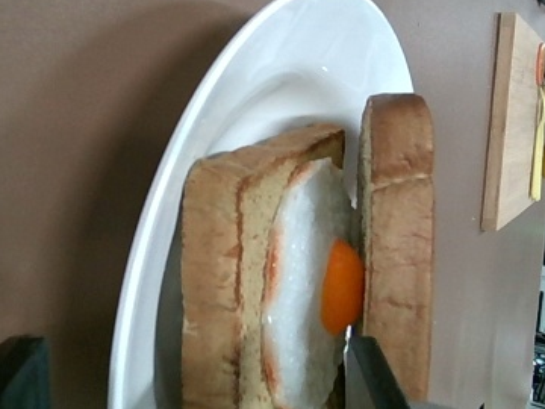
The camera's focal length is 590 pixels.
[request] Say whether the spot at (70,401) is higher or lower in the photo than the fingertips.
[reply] In the photo, the spot at (70,401) appears lower than the fingertips.
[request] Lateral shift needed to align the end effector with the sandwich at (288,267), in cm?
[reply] Approximately 2.7 cm right.
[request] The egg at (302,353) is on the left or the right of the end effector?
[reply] The answer is right.
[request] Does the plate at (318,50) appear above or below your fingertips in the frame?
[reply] In the frame, the plate at (318,50) is above the fingertips.
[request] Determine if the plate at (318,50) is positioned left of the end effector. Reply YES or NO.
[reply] NO.
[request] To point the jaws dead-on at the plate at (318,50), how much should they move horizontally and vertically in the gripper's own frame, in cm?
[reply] The gripper should go 4.1 cm right and 8.8 cm up.
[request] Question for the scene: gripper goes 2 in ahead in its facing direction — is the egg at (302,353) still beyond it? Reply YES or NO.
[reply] NO.
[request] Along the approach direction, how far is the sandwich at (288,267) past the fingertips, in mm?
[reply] 18 mm forward.
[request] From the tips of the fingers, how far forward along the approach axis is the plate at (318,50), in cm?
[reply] That'd be 6.3 cm.
